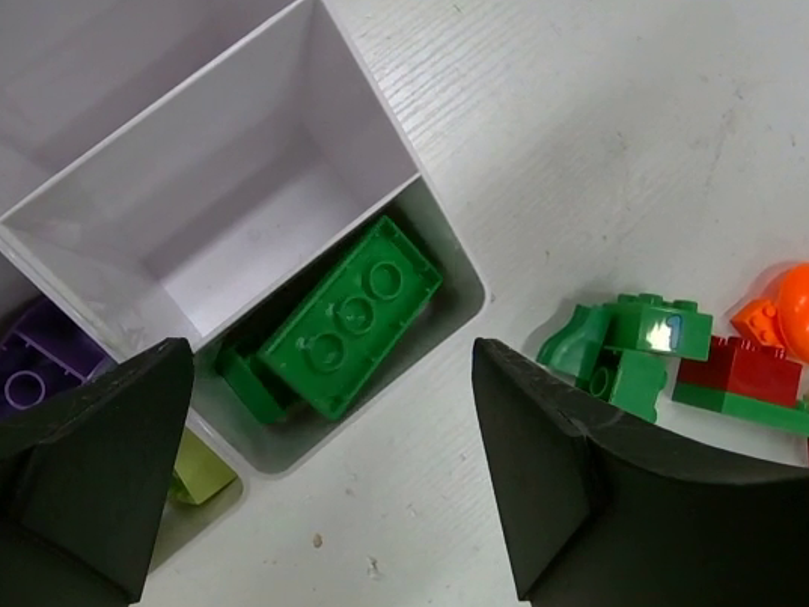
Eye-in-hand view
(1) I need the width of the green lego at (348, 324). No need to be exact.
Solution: Around 3cm, I'd say.
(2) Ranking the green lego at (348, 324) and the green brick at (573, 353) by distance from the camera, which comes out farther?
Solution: The more distant is the green brick.
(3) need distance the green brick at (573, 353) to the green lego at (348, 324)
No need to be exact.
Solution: About 12cm.
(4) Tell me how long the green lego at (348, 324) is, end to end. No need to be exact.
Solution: Approximately 6cm.
